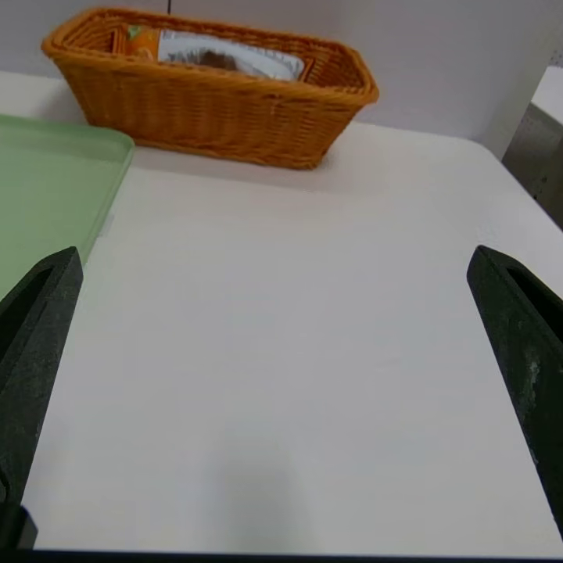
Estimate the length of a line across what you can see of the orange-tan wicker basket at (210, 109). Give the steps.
Real span ≈ 26.2 cm
Edge pixels: (46, 56), (355, 116)
Span in the image = √((355 − 46)² + (116 − 56)²) = 315 px
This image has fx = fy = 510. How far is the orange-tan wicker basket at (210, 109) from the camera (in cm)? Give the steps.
Distance = focal length × real span / span in the image = 510 × 26.2 / 315 = 42.4 cm
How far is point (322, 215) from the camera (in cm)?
42.8
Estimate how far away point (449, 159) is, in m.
0.567
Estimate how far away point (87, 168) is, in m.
0.432
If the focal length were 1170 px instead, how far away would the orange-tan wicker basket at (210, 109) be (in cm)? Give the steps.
Distance = focal length × real span / span in the image = 1170 × 26.2 / 315 = 97.3 cm
